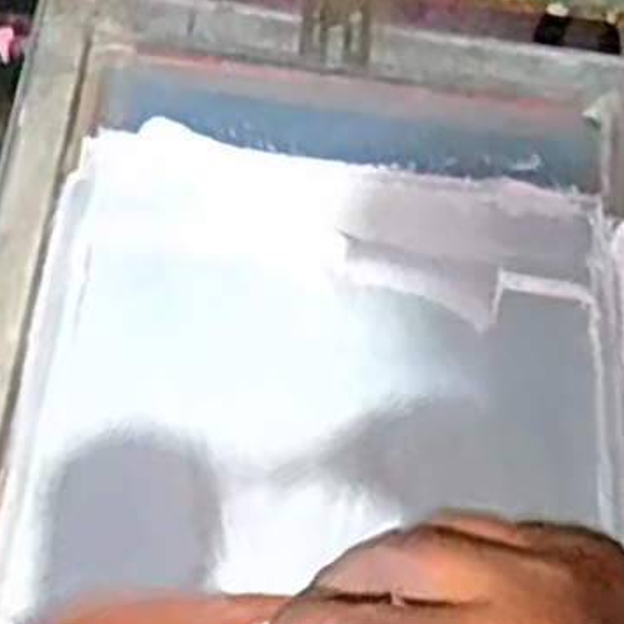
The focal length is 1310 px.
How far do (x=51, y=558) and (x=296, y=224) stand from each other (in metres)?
0.293

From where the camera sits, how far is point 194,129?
3.112 ft

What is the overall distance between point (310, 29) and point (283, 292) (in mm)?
216

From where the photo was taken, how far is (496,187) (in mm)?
966

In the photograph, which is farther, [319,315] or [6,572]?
[319,315]

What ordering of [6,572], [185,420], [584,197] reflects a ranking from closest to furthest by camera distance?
1. [6,572]
2. [185,420]
3. [584,197]

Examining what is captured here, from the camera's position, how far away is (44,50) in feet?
3.065

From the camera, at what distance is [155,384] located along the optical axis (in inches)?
33.10

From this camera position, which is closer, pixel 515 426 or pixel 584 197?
pixel 515 426

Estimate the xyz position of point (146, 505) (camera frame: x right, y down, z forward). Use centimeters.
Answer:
(-10.1, 11.8, 80.2)

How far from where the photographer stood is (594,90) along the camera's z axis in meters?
1.007

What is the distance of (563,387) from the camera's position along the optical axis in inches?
34.93

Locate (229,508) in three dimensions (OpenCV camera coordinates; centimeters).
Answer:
(-5.1, 12.1, 81.6)

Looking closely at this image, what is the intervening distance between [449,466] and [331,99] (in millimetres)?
292

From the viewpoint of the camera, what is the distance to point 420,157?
0.969 m

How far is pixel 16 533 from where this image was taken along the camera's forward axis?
0.769 metres

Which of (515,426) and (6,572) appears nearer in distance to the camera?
(6,572)

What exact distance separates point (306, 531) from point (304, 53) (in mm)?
369

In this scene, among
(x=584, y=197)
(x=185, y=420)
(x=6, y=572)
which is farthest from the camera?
(x=584, y=197)

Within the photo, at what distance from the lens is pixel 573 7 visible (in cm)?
105.6

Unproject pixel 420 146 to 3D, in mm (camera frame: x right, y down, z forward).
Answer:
(80, -122, 969)

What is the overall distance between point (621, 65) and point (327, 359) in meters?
0.341
